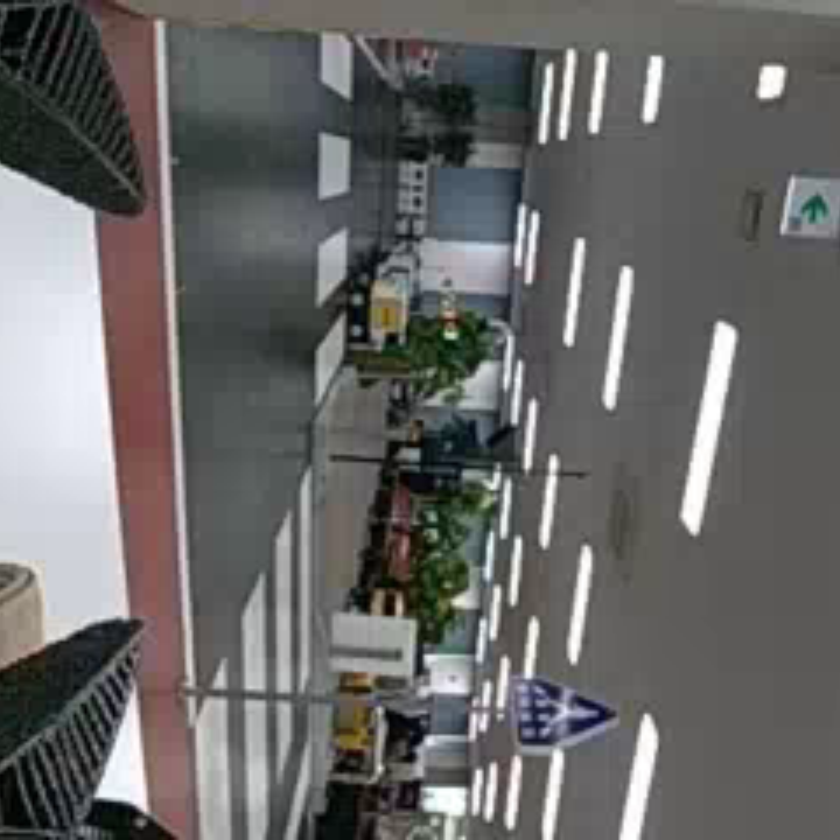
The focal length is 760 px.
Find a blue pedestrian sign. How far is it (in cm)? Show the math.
Location: (561, 719)
Edges: (512, 717), (614, 717)
Apparent size = 614 - 512 = 102 px
Physical size ≈ 48.7 cm
Distance = focal length * physical size / apparent size = 760 * 48.7 / 102 = 362.9 cm
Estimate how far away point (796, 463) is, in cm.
341.9
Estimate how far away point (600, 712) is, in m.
3.554
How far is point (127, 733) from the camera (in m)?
0.719
